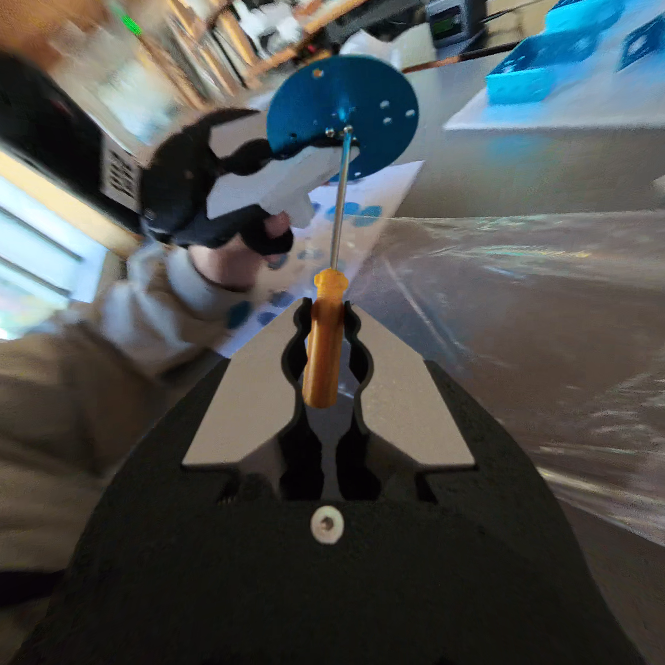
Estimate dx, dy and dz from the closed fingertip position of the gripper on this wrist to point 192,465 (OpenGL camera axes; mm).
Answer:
(-31, -45, 89)

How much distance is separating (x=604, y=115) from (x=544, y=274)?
0.505 ft

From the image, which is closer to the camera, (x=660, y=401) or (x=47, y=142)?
(x=660, y=401)

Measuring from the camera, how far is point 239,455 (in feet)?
0.213

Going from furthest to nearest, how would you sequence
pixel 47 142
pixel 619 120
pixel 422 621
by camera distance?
1. pixel 619 120
2. pixel 47 142
3. pixel 422 621

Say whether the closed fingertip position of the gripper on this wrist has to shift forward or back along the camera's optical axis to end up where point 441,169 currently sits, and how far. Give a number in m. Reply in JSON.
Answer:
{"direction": "forward", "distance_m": 0.131}

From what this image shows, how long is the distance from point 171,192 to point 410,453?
22.1 centimetres

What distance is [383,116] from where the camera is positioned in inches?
5.50

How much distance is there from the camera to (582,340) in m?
0.145

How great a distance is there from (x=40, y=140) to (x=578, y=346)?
292 millimetres

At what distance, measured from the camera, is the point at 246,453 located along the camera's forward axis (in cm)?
6.5

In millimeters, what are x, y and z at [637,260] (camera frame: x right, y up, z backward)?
(166, 39, -152)

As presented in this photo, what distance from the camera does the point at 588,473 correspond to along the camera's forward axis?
4.66 inches

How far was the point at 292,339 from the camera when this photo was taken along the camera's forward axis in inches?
4.04

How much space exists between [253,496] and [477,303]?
0.587ft

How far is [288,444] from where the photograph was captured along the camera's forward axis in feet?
0.230

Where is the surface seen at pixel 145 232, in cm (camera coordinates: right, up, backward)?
(-14.3, 7.6, -21.3)

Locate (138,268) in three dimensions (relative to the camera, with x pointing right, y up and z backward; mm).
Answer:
(-208, 69, -299)

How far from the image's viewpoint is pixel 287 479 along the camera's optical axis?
7.25 inches

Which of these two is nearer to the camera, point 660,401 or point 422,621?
point 422,621

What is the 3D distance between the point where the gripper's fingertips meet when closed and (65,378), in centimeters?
31.4

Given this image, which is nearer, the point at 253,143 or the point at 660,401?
the point at 660,401

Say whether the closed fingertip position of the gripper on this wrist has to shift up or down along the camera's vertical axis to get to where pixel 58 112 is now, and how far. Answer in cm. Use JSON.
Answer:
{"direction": "up", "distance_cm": 10.1}

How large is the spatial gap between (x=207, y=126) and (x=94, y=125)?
0.064 meters

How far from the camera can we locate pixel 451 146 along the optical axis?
29.5 centimetres

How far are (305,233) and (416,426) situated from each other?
1.059ft

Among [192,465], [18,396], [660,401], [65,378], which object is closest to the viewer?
[192,465]
